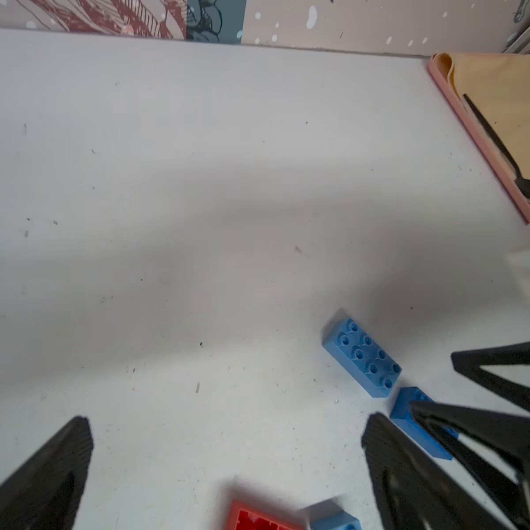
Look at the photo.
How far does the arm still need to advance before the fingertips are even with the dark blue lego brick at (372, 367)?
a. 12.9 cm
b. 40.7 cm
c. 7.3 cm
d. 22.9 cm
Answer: a
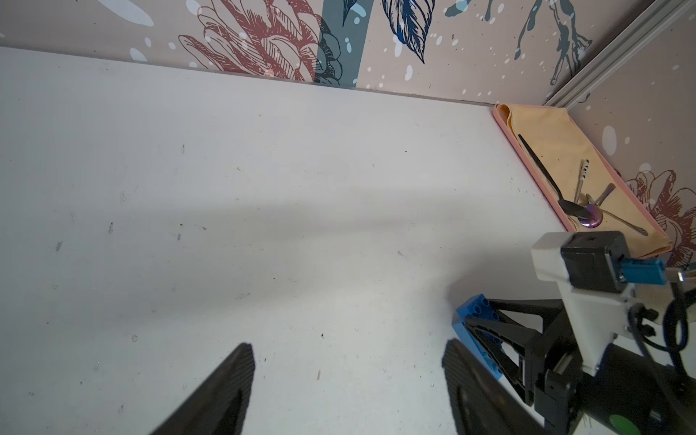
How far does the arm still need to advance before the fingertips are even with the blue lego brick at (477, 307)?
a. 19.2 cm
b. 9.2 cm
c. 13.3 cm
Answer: c
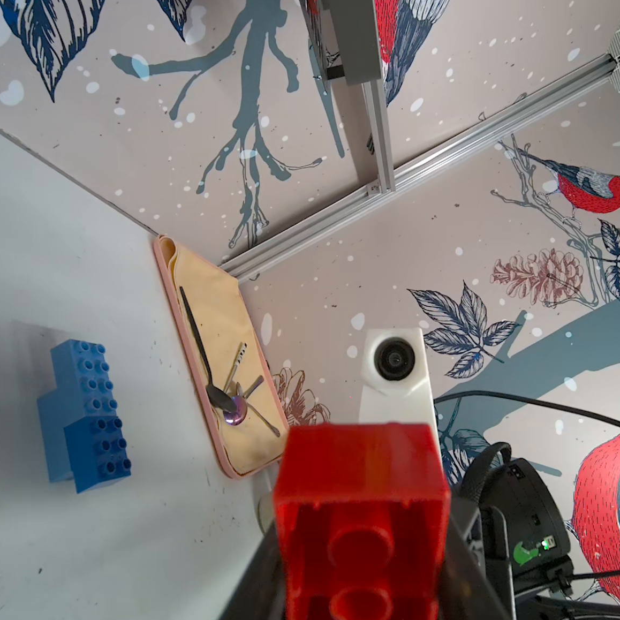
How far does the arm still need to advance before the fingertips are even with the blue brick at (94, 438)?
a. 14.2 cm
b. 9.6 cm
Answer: a
